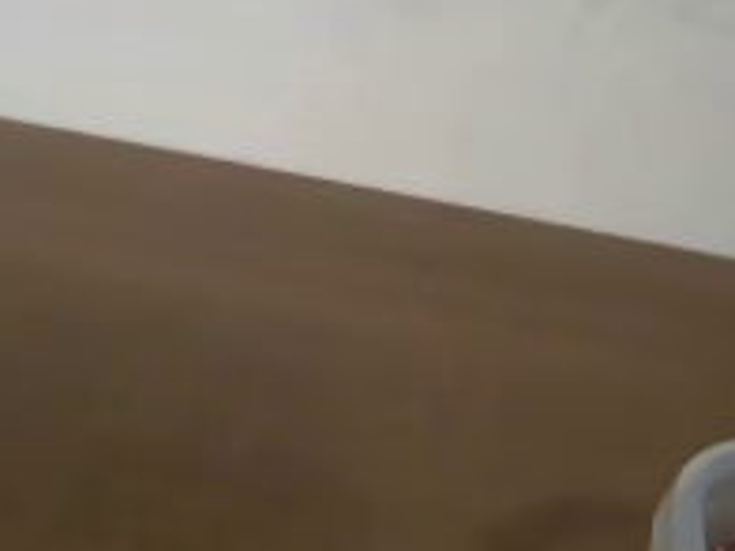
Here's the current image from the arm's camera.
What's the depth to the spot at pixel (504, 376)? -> Looking through the camera, the spot at pixel (504, 376) is about 19.4 inches away.
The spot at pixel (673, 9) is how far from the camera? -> The spot at pixel (673, 9) lies at roughly 22.8 inches from the camera.
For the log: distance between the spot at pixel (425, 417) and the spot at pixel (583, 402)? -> The real-world distance between the spot at pixel (425, 417) and the spot at pixel (583, 402) is approximately 2.7 inches.
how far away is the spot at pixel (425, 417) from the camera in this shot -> The camera sees the spot at pixel (425, 417) at a depth of 18.0 inches.
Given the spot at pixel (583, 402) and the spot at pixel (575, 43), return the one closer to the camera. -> Checking the spot at pixel (583, 402) against the spot at pixel (575, 43), the one with less depth is the spot at pixel (583, 402).
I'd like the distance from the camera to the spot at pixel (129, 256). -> From where the picture was taken, the spot at pixel (129, 256) is about 21.1 inches away.
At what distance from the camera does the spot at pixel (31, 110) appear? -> Along the camera's viewing axis, the spot at pixel (31, 110) is 25.7 inches out.
